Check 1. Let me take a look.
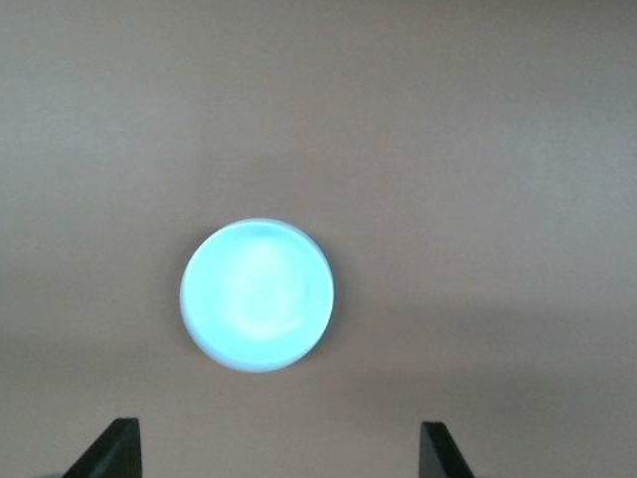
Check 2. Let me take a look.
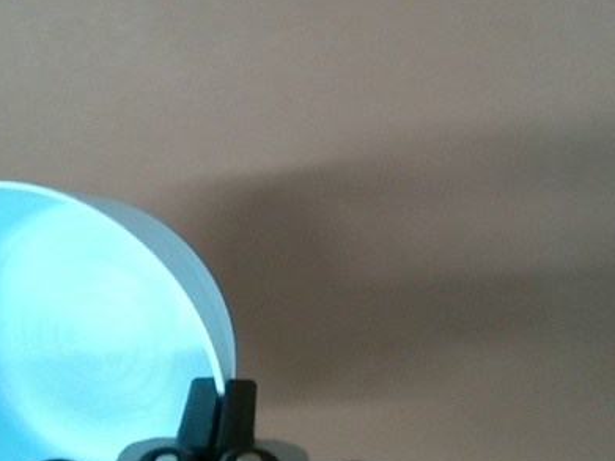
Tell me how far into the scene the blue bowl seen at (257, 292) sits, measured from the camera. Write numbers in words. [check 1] forty-one centimetres
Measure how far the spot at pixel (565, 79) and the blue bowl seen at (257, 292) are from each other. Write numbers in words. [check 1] thirty-three centimetres
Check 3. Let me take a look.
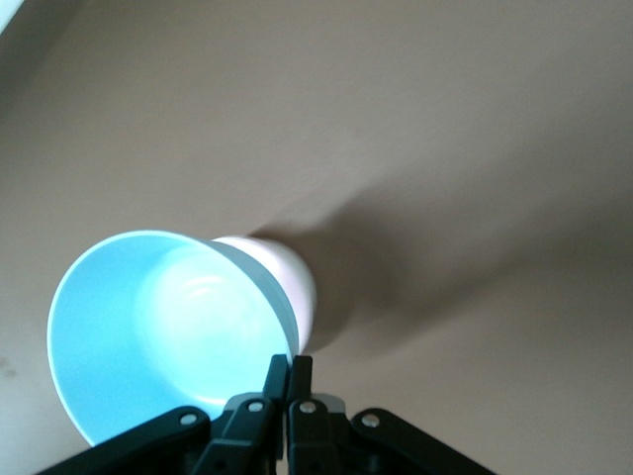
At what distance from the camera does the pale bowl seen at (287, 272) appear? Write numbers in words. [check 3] thirty centimetres
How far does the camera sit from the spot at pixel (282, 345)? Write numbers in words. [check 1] forty centimetres
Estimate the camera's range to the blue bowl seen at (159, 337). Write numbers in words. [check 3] twenty centimetres
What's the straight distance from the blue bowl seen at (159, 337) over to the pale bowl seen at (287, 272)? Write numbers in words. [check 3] twelve centimetres
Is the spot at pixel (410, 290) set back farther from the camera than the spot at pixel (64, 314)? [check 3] yes
